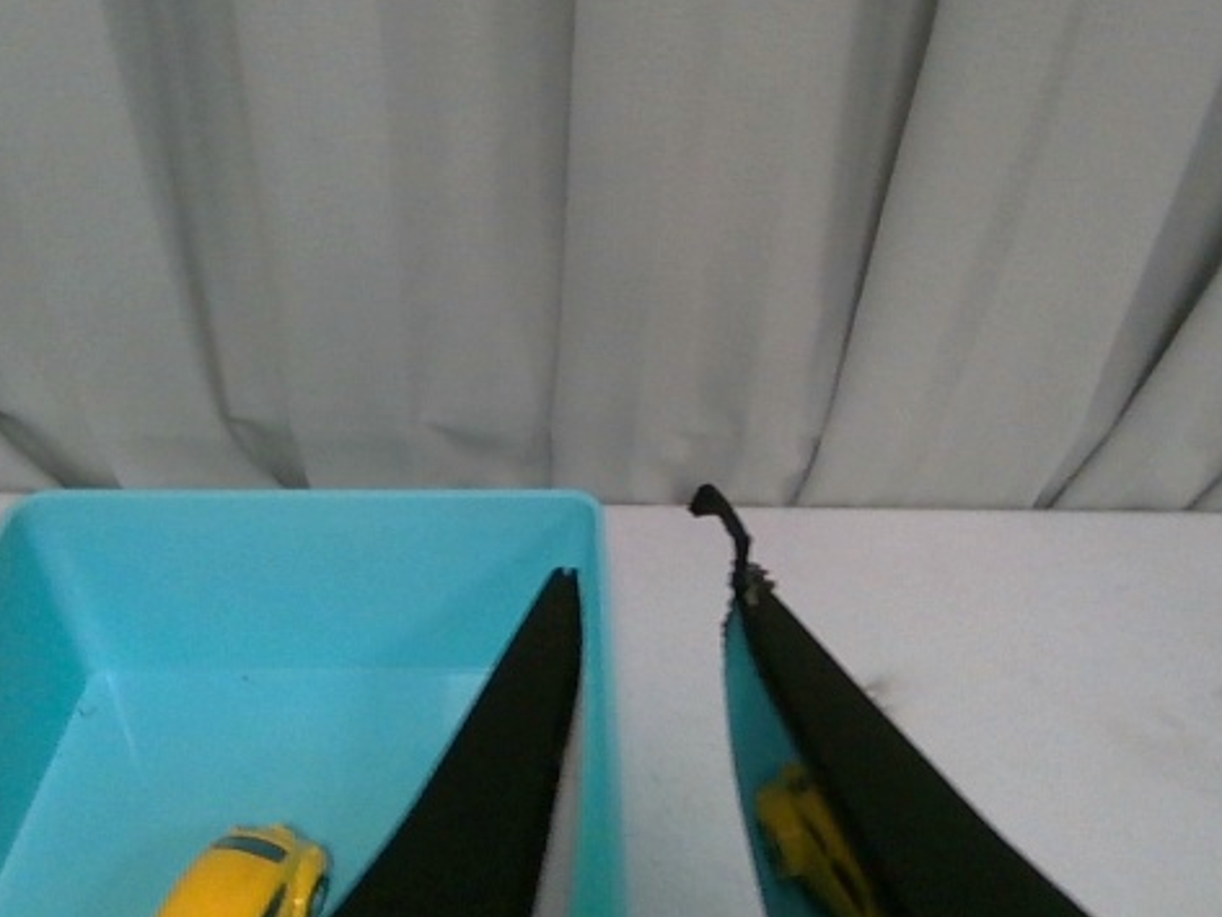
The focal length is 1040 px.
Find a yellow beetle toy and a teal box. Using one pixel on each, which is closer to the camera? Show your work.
Yellow beetle toy: pixel (236, 900), depth ≈ 34.1 cm
Teal box: pixel (104, 578), depth ≈ 44.0 cm
Compare the depths: 34.1 < 44.0
Answer: yellow beetle toy
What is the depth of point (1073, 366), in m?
0.483
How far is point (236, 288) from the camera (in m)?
0.478
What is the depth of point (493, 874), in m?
0.063
